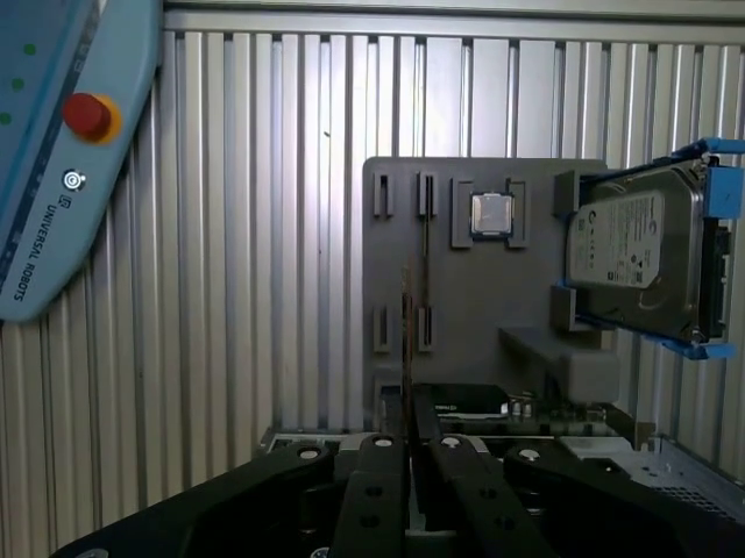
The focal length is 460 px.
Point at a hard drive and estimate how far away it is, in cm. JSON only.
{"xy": [645, 252], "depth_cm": 28.3}
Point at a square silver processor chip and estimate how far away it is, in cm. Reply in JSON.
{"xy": [490, 209], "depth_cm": 37.3}
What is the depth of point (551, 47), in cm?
38.3
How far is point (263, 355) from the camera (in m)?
0.40
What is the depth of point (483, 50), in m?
0.38
